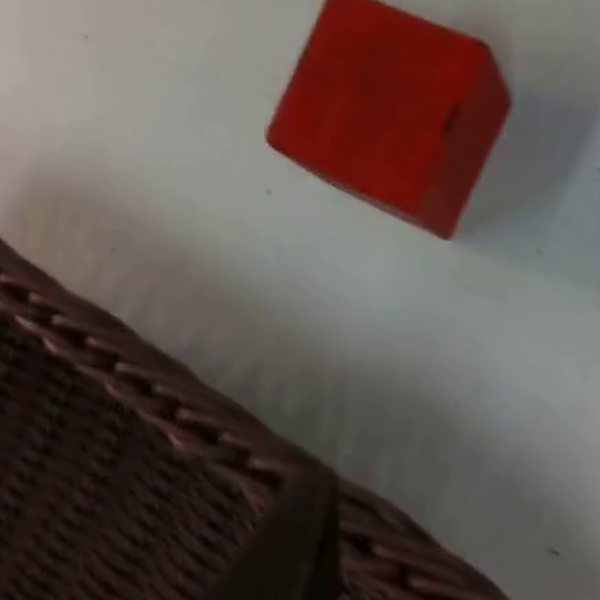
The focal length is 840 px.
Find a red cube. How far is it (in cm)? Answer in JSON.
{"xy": [394, 108], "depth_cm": 22.4}
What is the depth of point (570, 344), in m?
0.251
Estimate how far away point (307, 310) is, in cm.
27.6
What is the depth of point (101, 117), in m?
0.305
